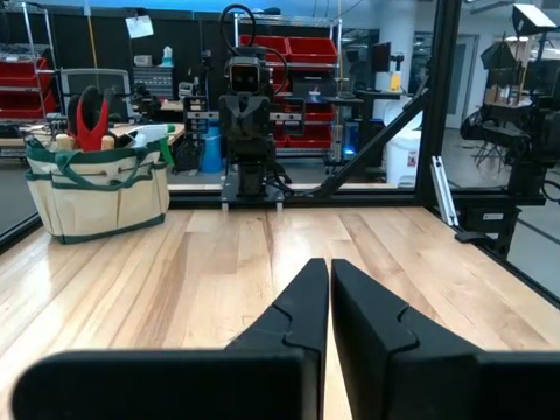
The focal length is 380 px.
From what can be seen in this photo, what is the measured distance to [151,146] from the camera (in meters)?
0.640

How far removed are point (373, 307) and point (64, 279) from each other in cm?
51.3

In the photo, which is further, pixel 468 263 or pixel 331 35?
pixel 331 35

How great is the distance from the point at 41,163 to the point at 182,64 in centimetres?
442.3

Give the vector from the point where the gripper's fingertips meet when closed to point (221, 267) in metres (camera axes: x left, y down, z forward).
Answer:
(0.095, 0.059, 0.413)

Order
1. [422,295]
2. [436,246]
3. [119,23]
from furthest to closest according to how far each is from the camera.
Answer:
1. [119,23]
2. [436,246]
3. [422,295]

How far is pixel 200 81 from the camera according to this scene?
4.456 metres

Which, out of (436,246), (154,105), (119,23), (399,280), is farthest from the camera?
(119,23)

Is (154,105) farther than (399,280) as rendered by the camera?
Yes

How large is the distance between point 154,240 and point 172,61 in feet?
14.667

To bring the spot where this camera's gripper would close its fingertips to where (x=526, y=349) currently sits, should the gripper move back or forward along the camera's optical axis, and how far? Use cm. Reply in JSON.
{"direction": "forward", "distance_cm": 25.0}

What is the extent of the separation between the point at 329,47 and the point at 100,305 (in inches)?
176.13

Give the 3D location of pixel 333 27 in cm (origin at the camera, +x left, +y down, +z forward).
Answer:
(-64.0, -219.4, 451.4)

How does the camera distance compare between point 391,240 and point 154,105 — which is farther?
point 154,105

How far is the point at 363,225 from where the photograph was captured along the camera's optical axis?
26.60 inches

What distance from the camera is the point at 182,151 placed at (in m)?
2.194

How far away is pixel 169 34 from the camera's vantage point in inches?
177.07

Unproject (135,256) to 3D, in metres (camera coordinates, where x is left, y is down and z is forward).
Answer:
(0.209, 0.067, 0.556)

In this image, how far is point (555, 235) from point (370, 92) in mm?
2124

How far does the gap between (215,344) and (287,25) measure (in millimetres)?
4735

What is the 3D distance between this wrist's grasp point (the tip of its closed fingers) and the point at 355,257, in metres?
0.460

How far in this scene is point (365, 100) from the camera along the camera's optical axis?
388.7 cm

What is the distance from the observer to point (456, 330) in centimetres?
38.8

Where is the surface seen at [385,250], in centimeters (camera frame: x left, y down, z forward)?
(-16.4, 6.3, 57.9)

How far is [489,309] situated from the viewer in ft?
1.398

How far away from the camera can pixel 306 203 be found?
30.74 inches

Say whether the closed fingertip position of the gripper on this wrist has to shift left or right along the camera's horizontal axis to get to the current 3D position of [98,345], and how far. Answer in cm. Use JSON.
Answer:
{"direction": "left", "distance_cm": 19.0}
